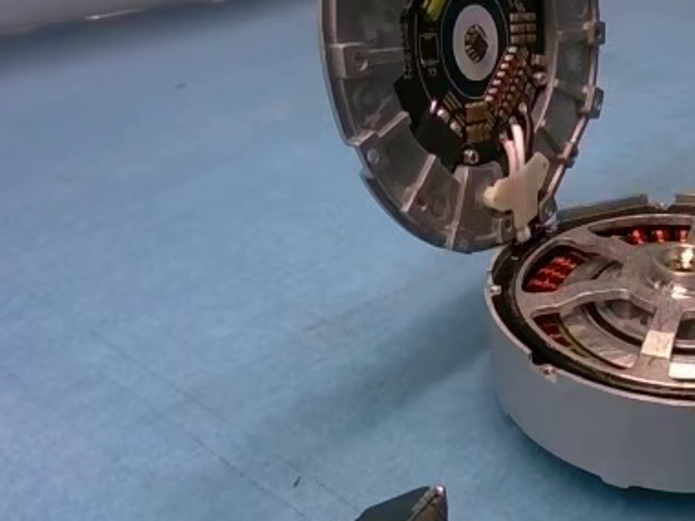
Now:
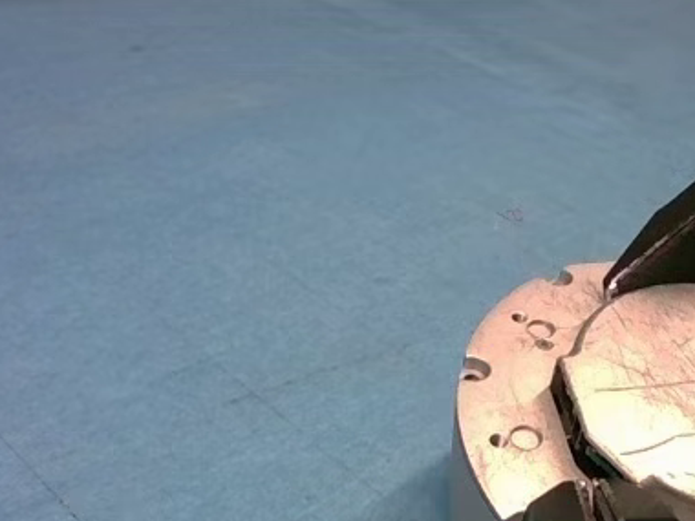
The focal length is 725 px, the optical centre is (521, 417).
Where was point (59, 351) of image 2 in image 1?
[173, 308]
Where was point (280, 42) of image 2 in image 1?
[299, 64]
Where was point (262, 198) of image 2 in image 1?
[307, 184]
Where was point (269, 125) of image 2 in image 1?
[302, 129]
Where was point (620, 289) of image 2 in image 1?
moved
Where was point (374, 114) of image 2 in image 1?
hidden
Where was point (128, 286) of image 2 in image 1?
[215, 259]
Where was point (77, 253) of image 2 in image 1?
[170, 241]
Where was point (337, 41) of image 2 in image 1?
hidden
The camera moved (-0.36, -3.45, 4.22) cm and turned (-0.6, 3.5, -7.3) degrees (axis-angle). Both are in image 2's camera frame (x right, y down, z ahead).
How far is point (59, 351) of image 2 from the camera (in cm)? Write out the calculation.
Match in image 1: (173, 308)
Lens distortion: small
Without the rotation = (173, 308) rotated by (0.6, -3.5, 7.3) degrees = (134, 249)
Disparity in y = 249 - 351 = -102 px
Pixels from centre = 249 - 417 = -168 px
Depth = (focal length × move down - pixels from centre × move ahead) / disparity = (725 × (-3.45) - (-168) × 4.22) / (-102) = (-2501.25 - (-708.96)) / (-102) = -1792.29 / (-102) = 17.6 cm
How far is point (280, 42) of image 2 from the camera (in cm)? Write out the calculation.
Match in image 1: (299, 64)
Lens distortion: too large to triangulate
Depth by eye ≈ 35.2 cm
